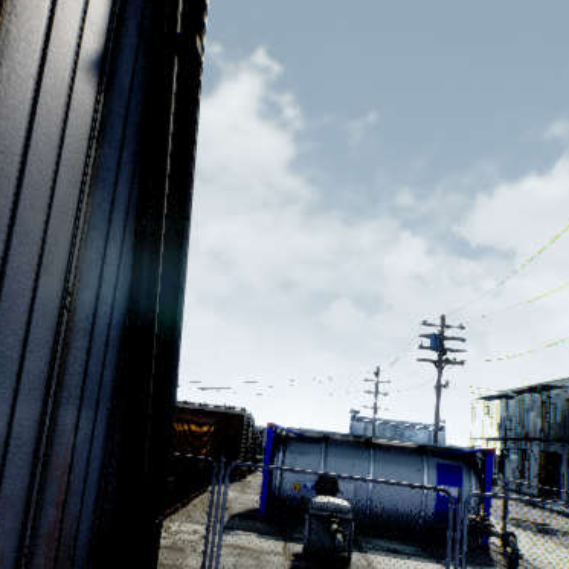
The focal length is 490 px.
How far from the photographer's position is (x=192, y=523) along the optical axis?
12.3 metres

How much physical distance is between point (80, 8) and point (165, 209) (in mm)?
2160

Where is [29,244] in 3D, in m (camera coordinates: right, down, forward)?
(-1.59, -0.23, 2.96)

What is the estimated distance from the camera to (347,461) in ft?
48.9

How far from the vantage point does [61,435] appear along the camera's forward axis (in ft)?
11.2

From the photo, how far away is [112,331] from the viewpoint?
4.35 m

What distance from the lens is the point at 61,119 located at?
131 inches

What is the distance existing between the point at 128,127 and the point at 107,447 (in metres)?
2.96

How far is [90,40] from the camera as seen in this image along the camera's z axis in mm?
3740

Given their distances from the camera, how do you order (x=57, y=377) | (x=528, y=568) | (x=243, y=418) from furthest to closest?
(x=243, y=418) > (x=528, y=568) > (x=57, y=377)

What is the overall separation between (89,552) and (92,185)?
3.22 metres

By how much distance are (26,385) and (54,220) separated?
44.0 inches

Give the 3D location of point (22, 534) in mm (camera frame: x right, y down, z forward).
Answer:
(-1757, 1670, 2895)

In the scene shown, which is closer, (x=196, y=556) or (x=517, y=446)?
(x=196, y=556)

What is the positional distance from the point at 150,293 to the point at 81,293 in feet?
5.25

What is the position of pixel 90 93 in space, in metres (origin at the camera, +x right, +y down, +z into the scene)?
(-1.45, -1.38, 3.76)

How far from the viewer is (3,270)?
270 cm

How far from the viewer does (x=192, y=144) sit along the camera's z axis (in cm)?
549

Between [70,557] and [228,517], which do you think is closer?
[70,557]

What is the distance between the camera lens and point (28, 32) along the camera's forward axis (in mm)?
2928

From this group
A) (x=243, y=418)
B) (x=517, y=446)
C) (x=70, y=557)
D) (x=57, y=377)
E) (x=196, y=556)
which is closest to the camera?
(x=57, y=377)

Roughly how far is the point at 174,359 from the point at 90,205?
210 cm

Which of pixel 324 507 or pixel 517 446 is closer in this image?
pixel 324 507
